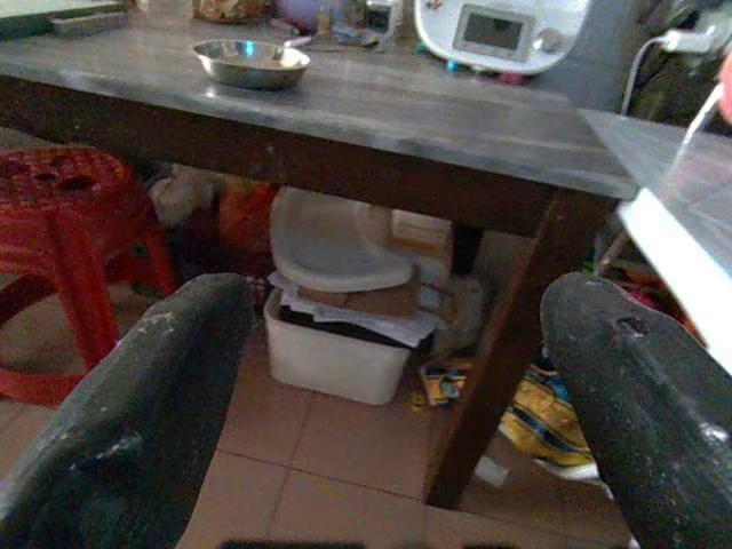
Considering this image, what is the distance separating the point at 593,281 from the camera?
0.303 ft

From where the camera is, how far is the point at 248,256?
3.708 feet

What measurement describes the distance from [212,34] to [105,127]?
1.021 feet

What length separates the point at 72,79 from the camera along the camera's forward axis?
47.7 centimetres

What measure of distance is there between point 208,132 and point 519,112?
15.39 inches

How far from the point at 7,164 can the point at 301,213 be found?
0.554 meters

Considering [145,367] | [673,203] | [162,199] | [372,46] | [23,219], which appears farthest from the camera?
[162,199]

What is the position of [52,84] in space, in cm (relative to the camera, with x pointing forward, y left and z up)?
(48.2, 33.1, 19.6)

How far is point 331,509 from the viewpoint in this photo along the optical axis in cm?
84.7

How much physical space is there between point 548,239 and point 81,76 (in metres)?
0.521

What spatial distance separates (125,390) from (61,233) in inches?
31.01

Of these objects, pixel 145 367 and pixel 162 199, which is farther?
pixel 162 199

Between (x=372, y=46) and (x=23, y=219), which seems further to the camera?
(x=372, y=46)

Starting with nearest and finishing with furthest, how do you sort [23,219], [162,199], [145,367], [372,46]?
[145,367], [23,219], [372,46], [162,199]

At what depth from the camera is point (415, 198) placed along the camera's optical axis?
51.6cm

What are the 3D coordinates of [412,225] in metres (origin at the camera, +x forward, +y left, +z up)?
(1.071, -0.095, 0.109)

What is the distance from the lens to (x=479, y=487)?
0.919 metres

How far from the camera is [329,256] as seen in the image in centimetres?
98.7

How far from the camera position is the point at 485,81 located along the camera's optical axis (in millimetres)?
737

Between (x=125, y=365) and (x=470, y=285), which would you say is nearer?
(x=125, y=365)

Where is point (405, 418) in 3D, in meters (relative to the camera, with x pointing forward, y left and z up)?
(1.025, -0.076, -0.318)

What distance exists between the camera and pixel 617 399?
0.072 meters

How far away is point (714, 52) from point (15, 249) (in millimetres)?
1112
